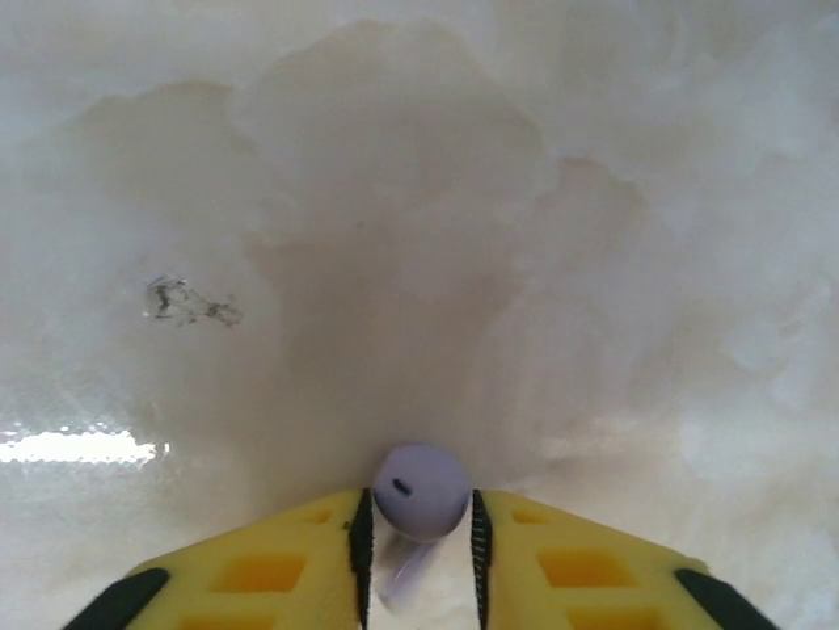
Q: in the gripper frame, how should the end effector translate to align with the faint dark scuff (millimetres)? No need to be exact. Leave out the unit. Positive means right and up. -36, +41
What distance is the faint dark scuff from the camera at (millimetres)? No need to be exact. Leave out the unit. 77
